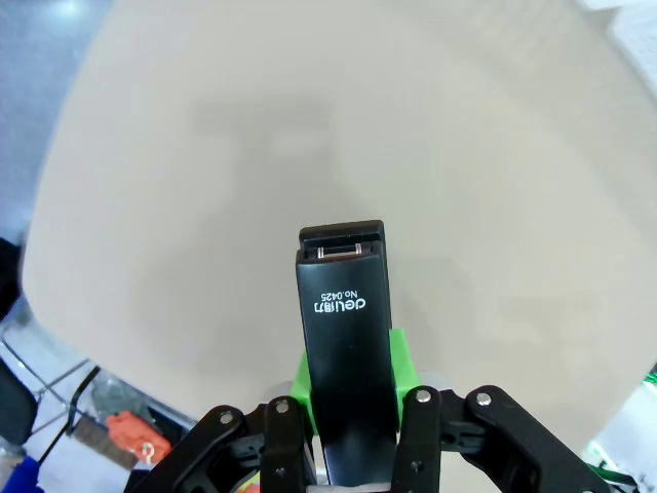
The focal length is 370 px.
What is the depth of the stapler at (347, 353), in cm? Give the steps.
True size ≈ 2.7 cm
Opposite edges: (306, 357), (391, 350)
Size in pixels = √((391 − 306)² + (357 − 350)²) = 85 px
Depth = focal length × true size ÷ size in pixels = 370 × 2.7 ÷ 85 = 11.8 cm
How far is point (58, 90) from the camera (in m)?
0.975
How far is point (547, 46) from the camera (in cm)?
19.3
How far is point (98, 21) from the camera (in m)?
0.913
